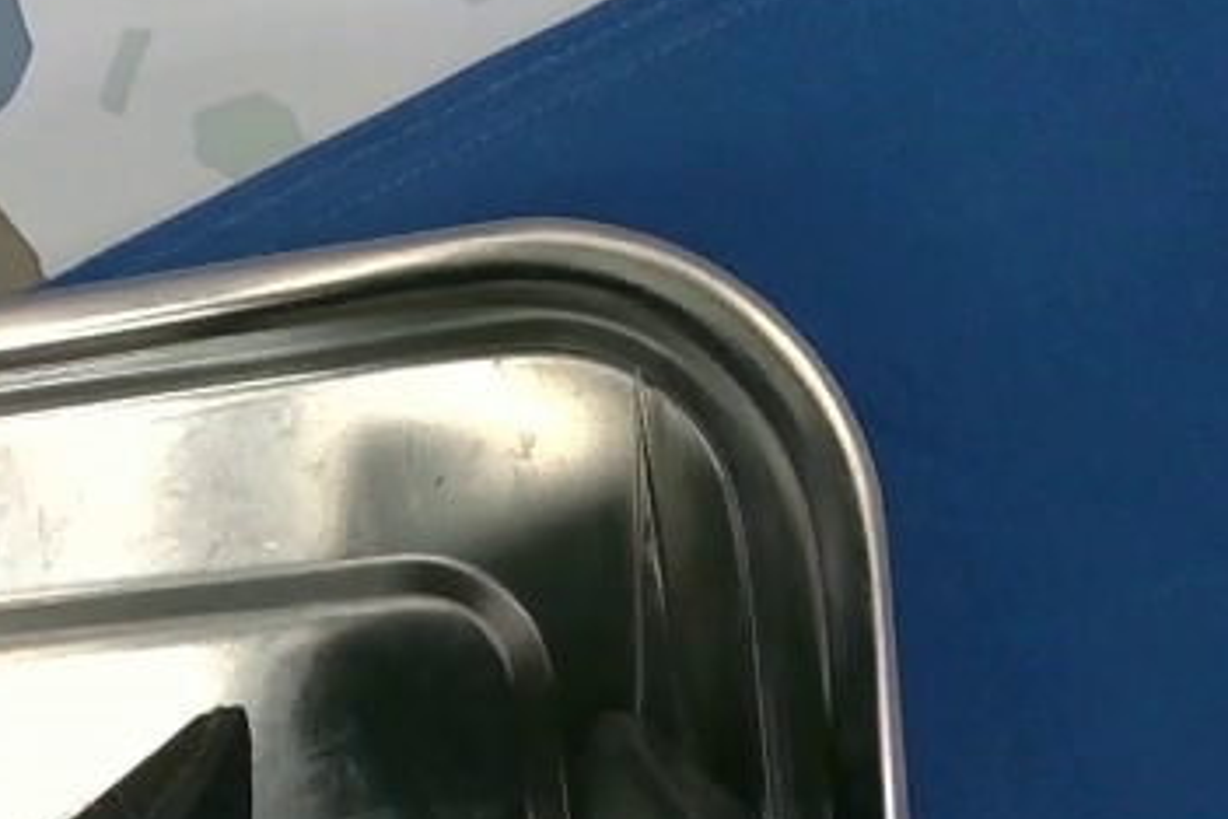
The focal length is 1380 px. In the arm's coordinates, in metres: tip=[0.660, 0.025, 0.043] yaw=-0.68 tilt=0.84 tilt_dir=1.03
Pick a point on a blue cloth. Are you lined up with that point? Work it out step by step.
Blue cloth: pixel (1107, 124)
Going straight down, the gripper lands at: (441, 722)
Gap right in the picture ≈ 0.074 m
Gap up in the picture ≈ 0.068 m
Picture right, in the arm's axes = (cos(yaw), sin(yaw)) = (cos(-0.68), sin(-0.68)) = (0.778, -0.629)
Picture up, in the arm's axes = (-sin(yaw), cos(yaw)) = (0.629, 0.778)
Move = gap right × picture right + gap up × picture up = 0.074 × (0.778, -0.629) + 0.068 × (0.629, 0.778) = (0.100, 0.006) m
Target = tip + move = (0.660, 0.025) + (0.100, 0.006) = (0.760, 0.031) m
Length of the move = √(0.100² + 0.006²) = 0.100 m
Lined up (within 0.02 m)? 0.100 ≥ 0.02, so no
